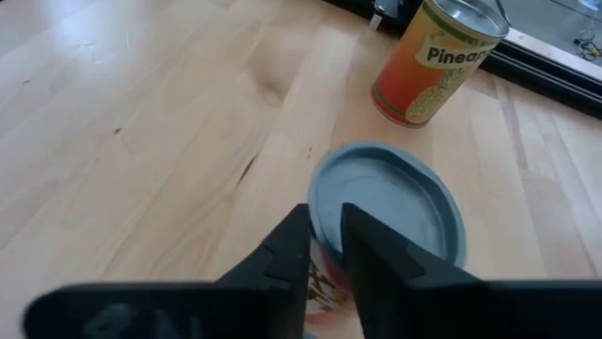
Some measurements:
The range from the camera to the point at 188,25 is 29 cm.
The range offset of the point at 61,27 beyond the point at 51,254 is 9 cm.
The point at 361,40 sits 36 cm from the camera.
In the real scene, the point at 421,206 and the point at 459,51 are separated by 15 cm, point to point.
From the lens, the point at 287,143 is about 24 cm away.
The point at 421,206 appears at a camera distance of 14 cm.
